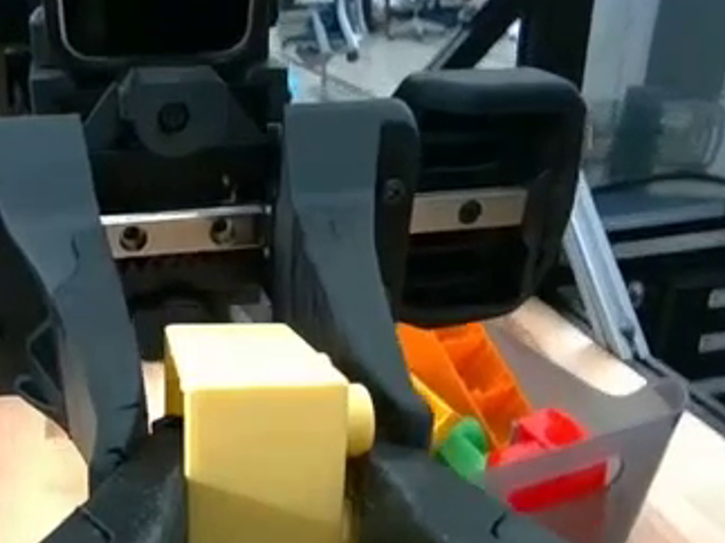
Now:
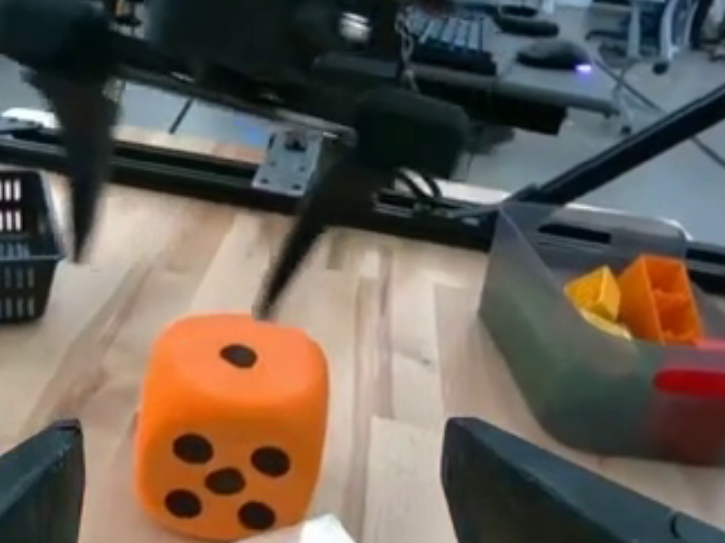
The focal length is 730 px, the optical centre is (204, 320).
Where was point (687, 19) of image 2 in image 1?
[358, 9]
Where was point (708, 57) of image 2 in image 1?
[386, 37]
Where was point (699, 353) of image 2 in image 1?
[542, 456]
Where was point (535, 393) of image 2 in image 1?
out of view
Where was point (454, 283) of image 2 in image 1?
hidden
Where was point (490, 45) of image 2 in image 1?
hidden
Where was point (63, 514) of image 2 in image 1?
on the gripper
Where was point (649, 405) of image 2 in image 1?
hidden
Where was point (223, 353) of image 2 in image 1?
out of view
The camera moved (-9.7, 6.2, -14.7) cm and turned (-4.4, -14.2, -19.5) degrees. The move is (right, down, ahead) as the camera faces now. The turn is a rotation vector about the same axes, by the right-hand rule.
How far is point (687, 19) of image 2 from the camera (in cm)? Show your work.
Same point in image 1: (358, 9)
Lens distortion: too large to triangulate
Estimated depth ≈ 490.0 cm
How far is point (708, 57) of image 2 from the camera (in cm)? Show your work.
Same point in image 1: (386, 37)
Lens distortion: too large to triangulate
Estimated depth ≈ 509.8 cm
